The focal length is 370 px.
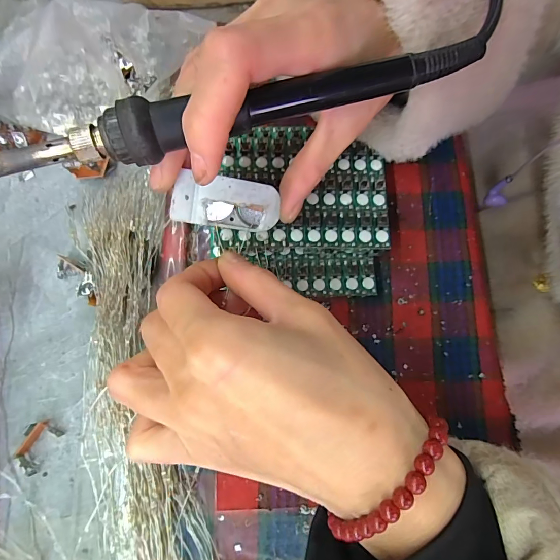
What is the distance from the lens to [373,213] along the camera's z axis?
205 mm

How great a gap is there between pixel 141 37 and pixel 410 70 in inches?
6.39

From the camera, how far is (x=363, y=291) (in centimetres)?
21.0

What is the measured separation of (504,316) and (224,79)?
11.63 inches

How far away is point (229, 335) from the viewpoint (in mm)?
116

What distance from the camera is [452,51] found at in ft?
0.463

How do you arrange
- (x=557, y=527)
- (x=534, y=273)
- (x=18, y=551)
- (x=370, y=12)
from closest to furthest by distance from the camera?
1. (x=557, y=527)
2. (x=370, y=12)
3. (x=18, y=551)
4. (x=534, y=273)

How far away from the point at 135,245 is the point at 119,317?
4.4cm

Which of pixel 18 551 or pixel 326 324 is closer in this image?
pixel 326 324

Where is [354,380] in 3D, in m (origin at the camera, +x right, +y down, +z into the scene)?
(0.025, 0.033, 0.121)

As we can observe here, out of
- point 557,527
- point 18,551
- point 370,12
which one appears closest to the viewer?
point 557,527

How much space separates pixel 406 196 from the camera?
24.0 cm

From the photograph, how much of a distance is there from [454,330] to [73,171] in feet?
0.838

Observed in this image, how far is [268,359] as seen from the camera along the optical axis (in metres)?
0.115

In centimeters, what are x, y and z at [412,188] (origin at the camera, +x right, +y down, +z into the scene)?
(8.7, -6.0, 24.0)

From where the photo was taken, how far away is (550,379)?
29.9 centimetres

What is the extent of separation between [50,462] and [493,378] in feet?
0.837

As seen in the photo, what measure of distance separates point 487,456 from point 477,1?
18.2 centimetres

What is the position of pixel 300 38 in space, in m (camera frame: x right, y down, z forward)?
(0.007, -0.083, 0.125)

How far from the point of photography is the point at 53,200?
236 mm

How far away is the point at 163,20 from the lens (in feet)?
0.702

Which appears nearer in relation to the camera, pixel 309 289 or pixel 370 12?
pixel 370 12

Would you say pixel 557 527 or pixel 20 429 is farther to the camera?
pixel 20 429
